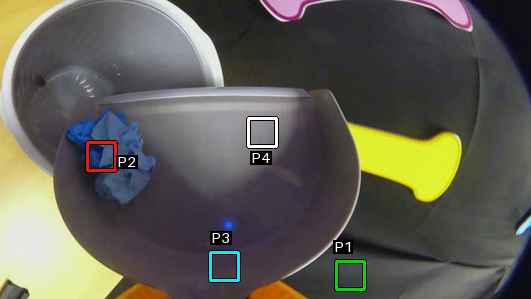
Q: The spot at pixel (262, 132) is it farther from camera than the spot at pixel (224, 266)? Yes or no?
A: Yes.
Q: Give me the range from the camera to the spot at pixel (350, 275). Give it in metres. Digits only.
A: 0.512
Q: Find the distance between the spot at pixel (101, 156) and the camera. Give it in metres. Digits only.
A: 0.125
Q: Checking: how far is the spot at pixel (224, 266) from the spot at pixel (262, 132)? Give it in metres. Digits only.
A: 0.116
